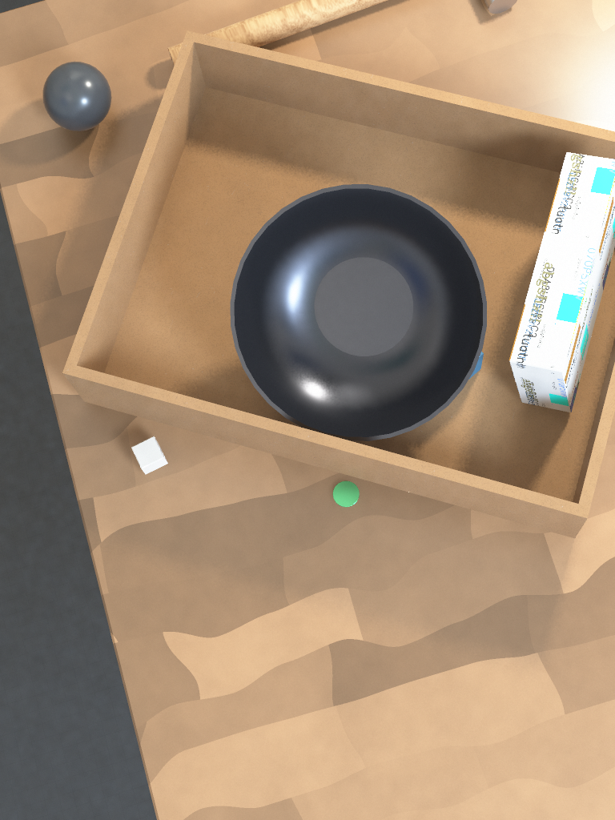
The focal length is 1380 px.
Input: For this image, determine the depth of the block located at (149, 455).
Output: Roughly 106.9 centimeters.
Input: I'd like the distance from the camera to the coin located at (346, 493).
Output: Roughly 106.8 centimeters.
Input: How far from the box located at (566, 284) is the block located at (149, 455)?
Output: Roughly 34.2 centimeters.
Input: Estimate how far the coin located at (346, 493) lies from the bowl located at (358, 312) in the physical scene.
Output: Roughly 14.0 centimeters.
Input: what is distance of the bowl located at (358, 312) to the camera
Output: Roughly 105.6 centimeters.
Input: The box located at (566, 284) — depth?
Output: Roughly 100.4 centimeters.
